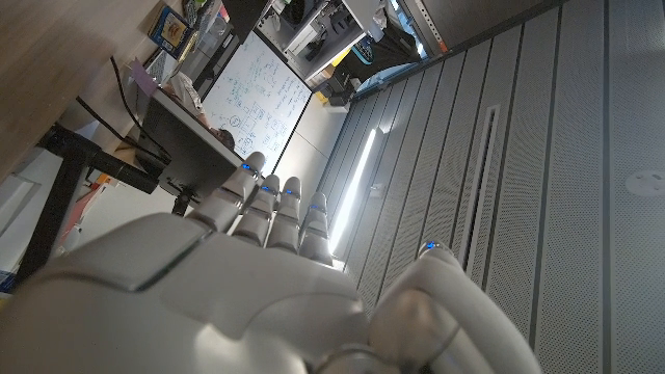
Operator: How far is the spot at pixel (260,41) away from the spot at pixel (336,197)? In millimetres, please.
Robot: Best guess: 1467 millimetres.
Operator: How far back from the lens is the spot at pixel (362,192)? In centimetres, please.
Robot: It's about 212.9 centimetres away.
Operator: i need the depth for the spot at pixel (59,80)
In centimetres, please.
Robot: Approximately 31.9 centimetres.
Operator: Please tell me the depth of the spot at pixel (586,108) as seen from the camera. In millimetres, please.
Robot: 1220 millimetres, roughly.
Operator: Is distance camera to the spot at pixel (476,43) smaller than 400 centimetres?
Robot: yep
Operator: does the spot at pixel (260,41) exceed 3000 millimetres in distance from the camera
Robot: nope
